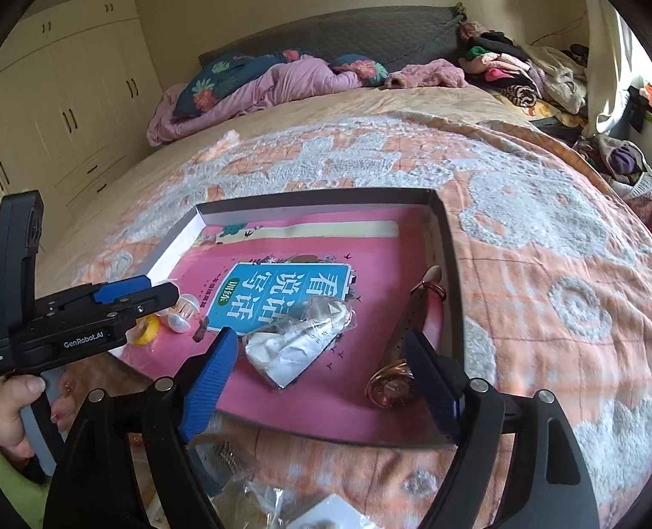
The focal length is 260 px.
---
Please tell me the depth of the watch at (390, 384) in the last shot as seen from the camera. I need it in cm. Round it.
13 cm.

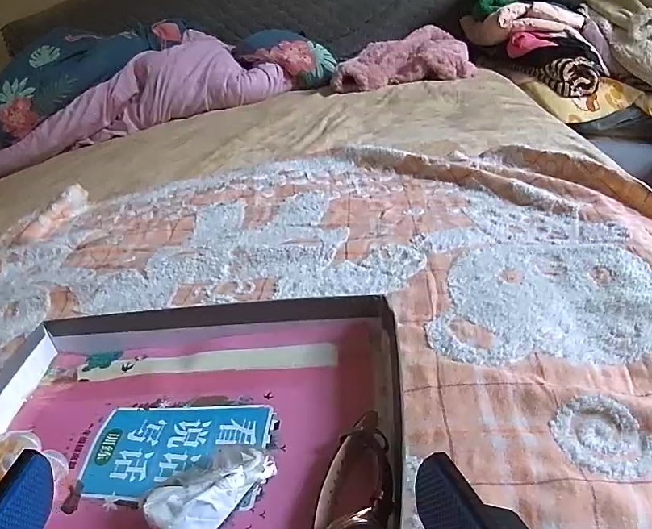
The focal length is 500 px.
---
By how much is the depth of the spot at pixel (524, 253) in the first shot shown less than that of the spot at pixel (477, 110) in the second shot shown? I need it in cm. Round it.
81 cm.

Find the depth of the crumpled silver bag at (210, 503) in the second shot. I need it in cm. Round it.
23 cm.

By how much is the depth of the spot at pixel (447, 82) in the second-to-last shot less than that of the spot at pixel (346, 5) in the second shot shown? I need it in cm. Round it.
86 cm.

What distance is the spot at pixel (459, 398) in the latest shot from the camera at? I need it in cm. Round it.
31 cm.

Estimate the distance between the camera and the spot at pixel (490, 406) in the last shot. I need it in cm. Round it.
30 cm.

